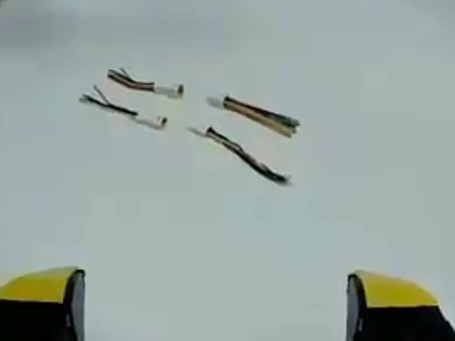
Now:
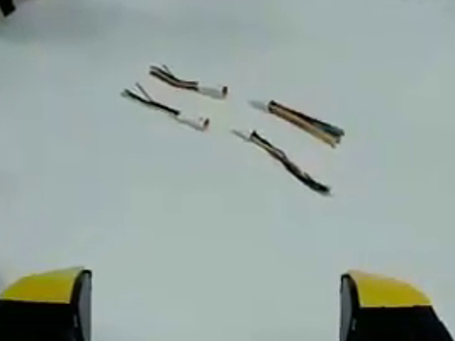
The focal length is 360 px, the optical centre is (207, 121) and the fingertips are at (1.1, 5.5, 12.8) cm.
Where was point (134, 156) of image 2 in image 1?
[96, 159]
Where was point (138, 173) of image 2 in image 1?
[100, 176]
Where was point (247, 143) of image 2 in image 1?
[203, 139]
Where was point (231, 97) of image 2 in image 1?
[187, 95]
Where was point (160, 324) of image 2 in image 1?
[139, 325]
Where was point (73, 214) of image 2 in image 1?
[41, 220]
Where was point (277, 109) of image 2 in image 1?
[233, 104]
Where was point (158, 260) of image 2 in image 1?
[127, 260]
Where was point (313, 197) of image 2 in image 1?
[272, 189]
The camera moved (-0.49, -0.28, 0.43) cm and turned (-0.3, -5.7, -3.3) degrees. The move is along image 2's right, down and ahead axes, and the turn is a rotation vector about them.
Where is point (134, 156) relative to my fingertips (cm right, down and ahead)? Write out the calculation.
Match in image 1: (96, 159)
Lens distortion: small
Without the rotation = (96, 159) rotated by (0.3, 5.7, 3.3) degrees = (132, 151)
Shift in y = 151 − 156 = -5 px, too small to triangulate
Depth ≈ 28.2 cm
Right of the camera = (x − centre x) × depth / focal length = (134 − 207) × 28.2 / 360 = -5.7 cm
Down from the camera = (y − centre y) × depth / focal length = (156 − 121) × 28.2 / 360 = 2.7 cm
From the fingertips = (right, down, depth) − fingertips = (-5.7, 2.7, 28.2) − (1.1, 5.5, 12.8) = (-6.8, -2.8, 15.4) cm
If I closed now, would that point be between the fingertips? no
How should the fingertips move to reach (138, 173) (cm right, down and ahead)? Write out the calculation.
Match in image 1: (100, 176)
Lens distortion: small
Without the rotation = (100, 176) rotated by (0.3, 5.7, 3.3) degrees = (135, 168)
Shift in y = 168 − 173 = -5 px, too small to triangulate
Depth ≈ 26.9 cm
Right of the camera ≈ -5.3 cm
Down from the camera ≈ 4.0 cm
From the fingertips = (right, down, depth) − fingertips = (-5.3, 4.0, 26.9) − (1.1, 5.5, 12.8) = (-6.4, -1.5, 14.1) cm
If I closed now, would that point be between the fingertips? no
